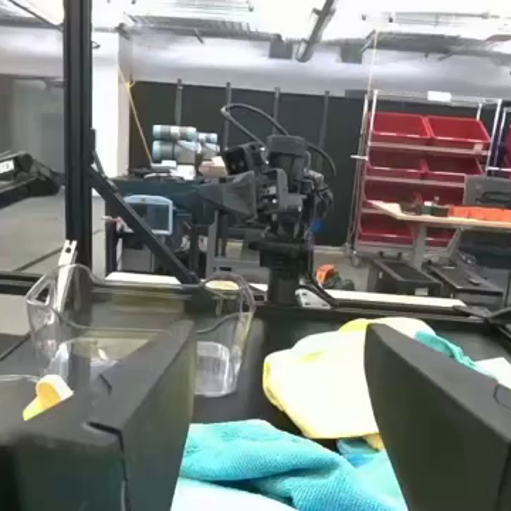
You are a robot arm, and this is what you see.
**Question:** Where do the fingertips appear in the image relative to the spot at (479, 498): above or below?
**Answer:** above

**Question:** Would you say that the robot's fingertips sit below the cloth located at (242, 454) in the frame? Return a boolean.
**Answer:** false

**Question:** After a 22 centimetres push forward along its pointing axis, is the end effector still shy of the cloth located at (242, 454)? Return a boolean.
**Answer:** false

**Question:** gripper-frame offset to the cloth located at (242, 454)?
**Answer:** left by 1.0 centimetres / down by 15.7 centimetres / forward by 12.7 centimetres

